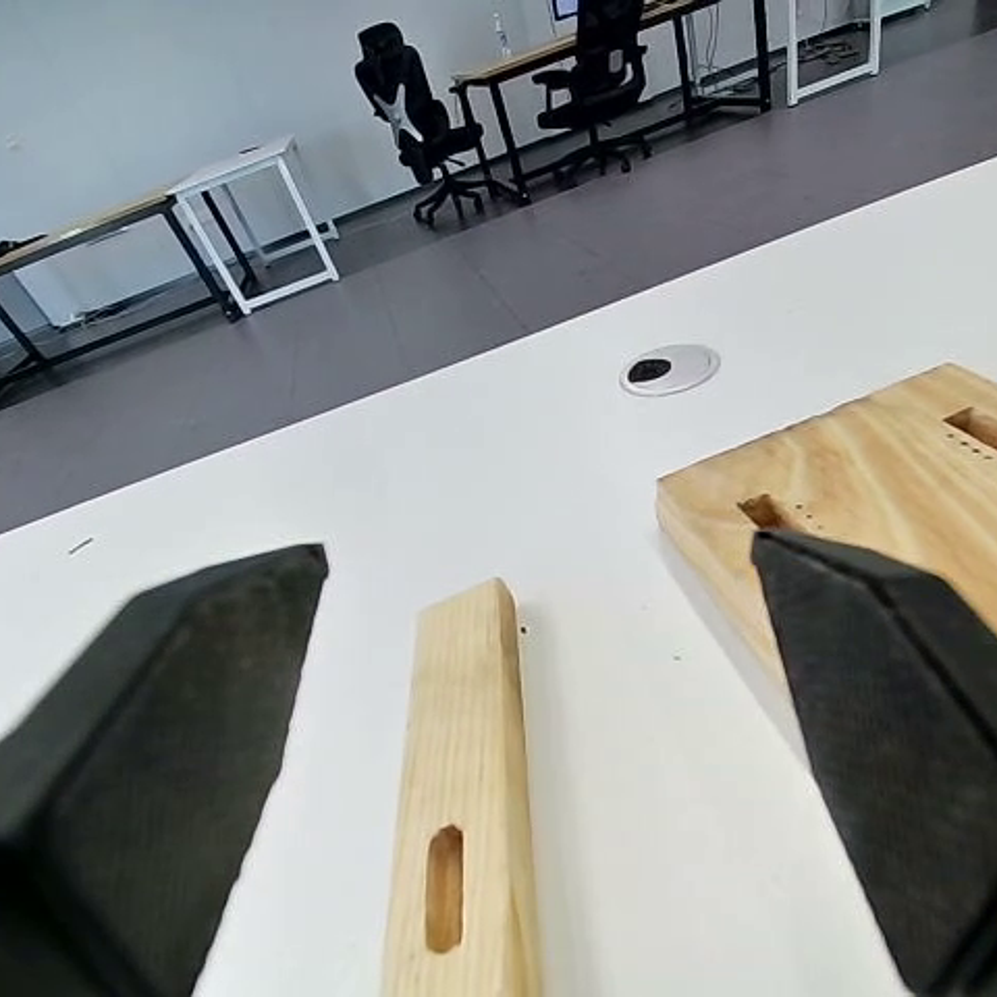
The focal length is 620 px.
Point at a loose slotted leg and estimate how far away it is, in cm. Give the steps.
Pixel: (468, 790)
Edges: (399, 788), (528, 788)
Apparent size = 528 - 399 = 129 px
Physical size ≈ 4.0 cm
Distance from the camera = focal length * physical size / apparent size = 620 * 4.0 / 129 = 19.2 cm
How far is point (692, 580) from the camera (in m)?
0.252
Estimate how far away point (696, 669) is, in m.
0.221
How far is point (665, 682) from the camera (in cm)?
22.0
